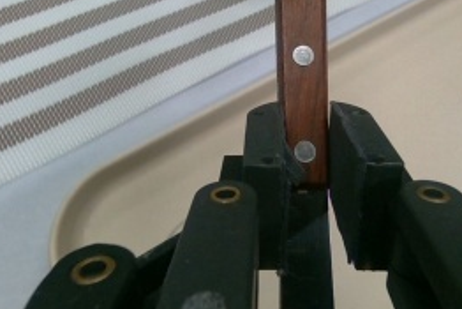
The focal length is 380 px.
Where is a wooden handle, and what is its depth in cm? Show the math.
Position in the image: (293, 73)
Edges: (278, 53), (326, 52)
Size in pixels = √((326 − 278)² + (53 − 52)²) = 48 px
True size ≈ 1.2 cm
Distance = focal length × true size ÷ size in pixels = 380 × 1.2 ÷ 48 = 9.5 cm
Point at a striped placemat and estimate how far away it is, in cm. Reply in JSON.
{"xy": [69, 16], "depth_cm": 20.6}
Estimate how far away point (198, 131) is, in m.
0.180
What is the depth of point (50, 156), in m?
0.170
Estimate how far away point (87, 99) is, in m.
0.186
